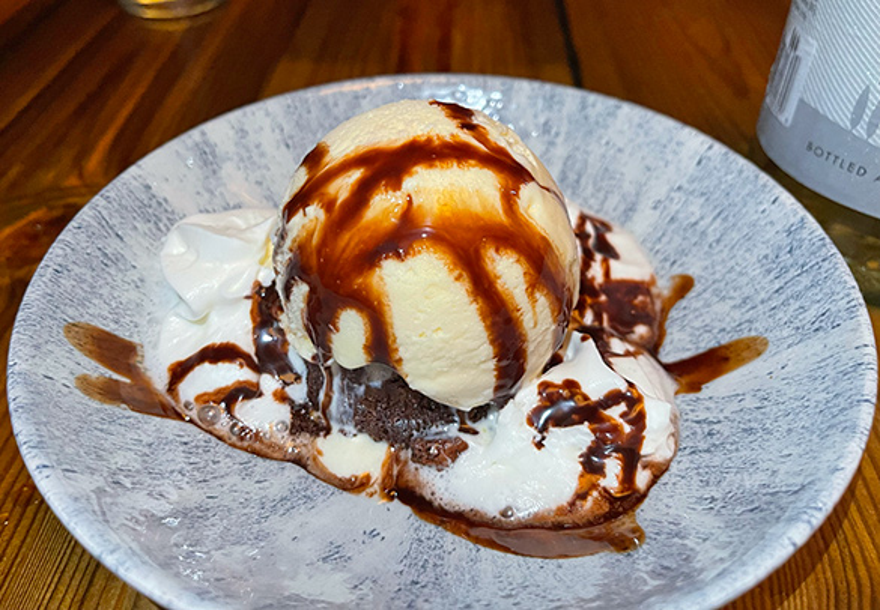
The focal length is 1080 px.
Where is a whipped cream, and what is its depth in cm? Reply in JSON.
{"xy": [491, 443], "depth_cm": 24.0}
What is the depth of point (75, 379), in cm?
23.3
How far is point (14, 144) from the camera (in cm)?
32.3
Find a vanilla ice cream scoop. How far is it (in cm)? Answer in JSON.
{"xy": [427, 251], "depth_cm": 22.2}
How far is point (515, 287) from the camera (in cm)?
22.8
